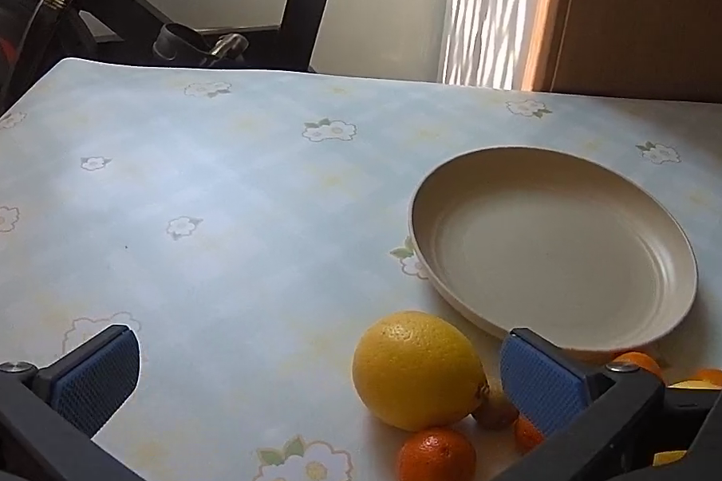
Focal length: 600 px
Operator: Teleop here, how wide is the lemon near (415, 367) so I can set the jaws?
1. 0.087m 2. 0.037m 3. 0.056m
Robot: 3
Operator: The lemon near (415, 367) or the plate, farther from camera?
1. the lemon 2. the plate
Robot: 2
